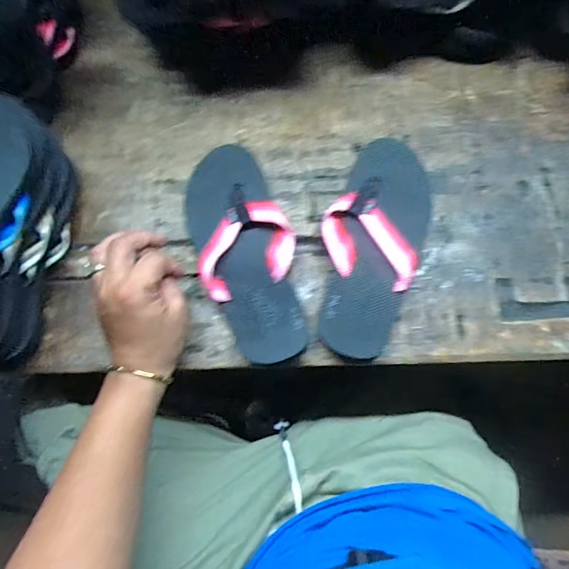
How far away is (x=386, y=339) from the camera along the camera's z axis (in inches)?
16.72

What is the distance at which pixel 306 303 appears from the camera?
42.6 cm

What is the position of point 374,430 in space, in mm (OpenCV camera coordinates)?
(105, 170, 478)

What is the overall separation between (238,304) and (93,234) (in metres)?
0.187

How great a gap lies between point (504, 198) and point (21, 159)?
513 mm

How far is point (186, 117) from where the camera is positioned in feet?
1.678

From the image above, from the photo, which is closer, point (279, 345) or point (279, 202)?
point (279, 345)

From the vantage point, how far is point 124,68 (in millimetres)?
506

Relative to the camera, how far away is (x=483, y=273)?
448mm

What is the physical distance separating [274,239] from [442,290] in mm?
190

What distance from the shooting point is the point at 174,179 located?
48.0 centimetres

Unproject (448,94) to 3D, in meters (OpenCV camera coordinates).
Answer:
(0.204, -0.237, 0.509)

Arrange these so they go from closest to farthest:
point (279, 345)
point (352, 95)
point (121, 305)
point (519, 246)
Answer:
point (121, 305)
point (279, 345)
point (519, 246)
point (352, 95)

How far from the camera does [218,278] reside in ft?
1.365

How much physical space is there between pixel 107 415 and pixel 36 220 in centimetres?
20.2

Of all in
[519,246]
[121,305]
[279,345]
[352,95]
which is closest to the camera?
[121,305]

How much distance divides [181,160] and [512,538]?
52.9 cm

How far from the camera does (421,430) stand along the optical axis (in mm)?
471

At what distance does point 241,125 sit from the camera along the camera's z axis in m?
0.500

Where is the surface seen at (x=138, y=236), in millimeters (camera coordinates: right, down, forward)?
(-138, -45, 384)

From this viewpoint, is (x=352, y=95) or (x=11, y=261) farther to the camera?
(x=352, y=95)

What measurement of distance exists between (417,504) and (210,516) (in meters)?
0.206

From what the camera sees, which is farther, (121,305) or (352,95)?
(352,95)
